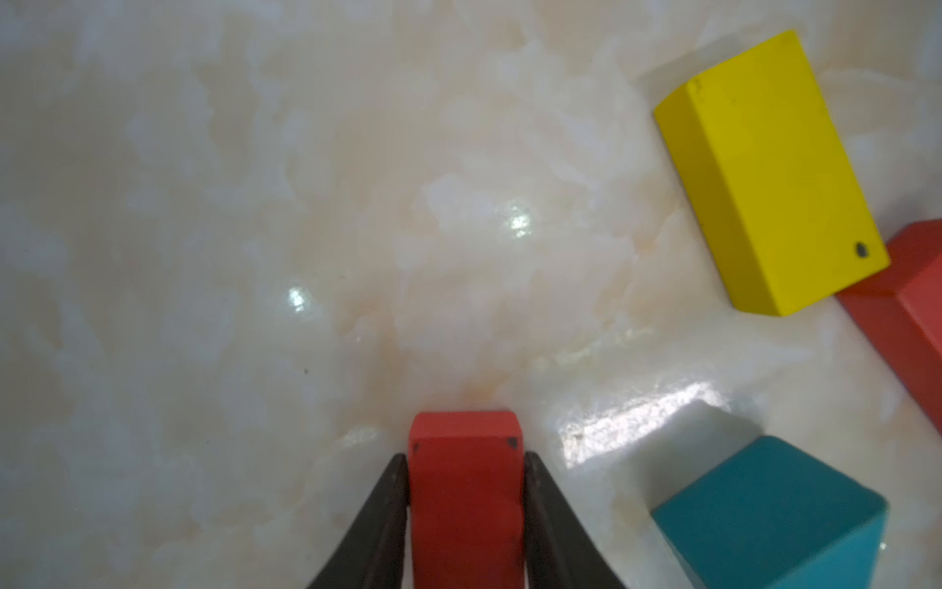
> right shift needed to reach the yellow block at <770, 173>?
Yes
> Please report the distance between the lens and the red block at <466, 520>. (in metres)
It's about 0.079 metres away.
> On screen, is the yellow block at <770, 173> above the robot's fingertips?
Yes.
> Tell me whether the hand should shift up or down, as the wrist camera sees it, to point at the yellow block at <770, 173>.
In the picture, up.
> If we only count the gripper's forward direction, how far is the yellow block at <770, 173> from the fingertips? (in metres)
Approx. 0.017 metres.
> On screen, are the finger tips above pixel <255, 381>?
No.
